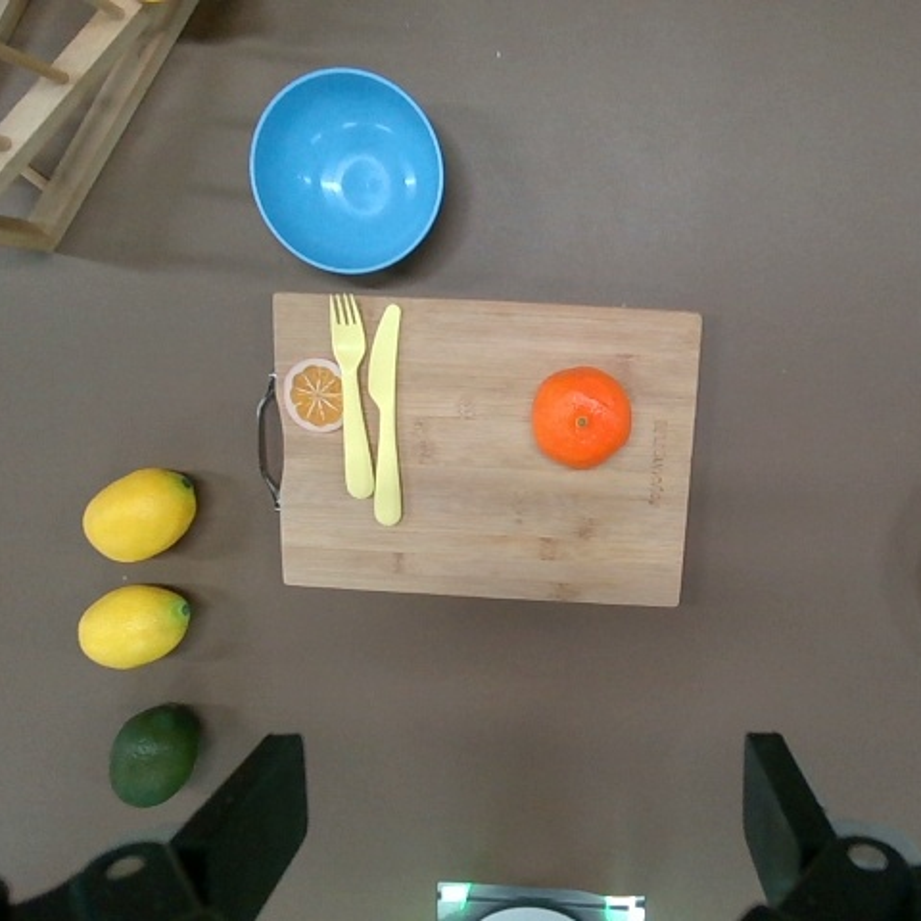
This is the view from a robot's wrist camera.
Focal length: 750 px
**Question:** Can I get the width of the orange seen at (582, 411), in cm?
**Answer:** 7.0 cm.

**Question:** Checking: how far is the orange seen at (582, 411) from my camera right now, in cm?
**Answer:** 52.6 cm.

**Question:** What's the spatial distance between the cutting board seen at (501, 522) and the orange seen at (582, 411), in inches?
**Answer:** 5.2 in.

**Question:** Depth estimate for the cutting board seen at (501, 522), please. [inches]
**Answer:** 23.8 in.

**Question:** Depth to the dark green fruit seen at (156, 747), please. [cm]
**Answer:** 60.8 cm.

